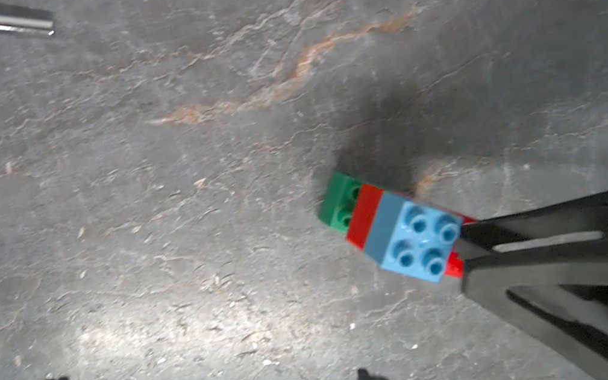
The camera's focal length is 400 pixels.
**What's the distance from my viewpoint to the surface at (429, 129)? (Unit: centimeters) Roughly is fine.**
29 centimeters.

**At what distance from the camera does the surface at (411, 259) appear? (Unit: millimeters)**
204 millimeters.

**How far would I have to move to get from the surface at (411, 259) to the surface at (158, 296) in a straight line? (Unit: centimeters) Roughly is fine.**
15 centimeters.

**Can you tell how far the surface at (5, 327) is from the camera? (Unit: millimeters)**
211 millimeters.

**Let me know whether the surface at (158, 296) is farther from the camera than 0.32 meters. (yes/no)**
No.

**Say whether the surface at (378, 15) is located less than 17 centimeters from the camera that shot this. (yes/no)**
No.

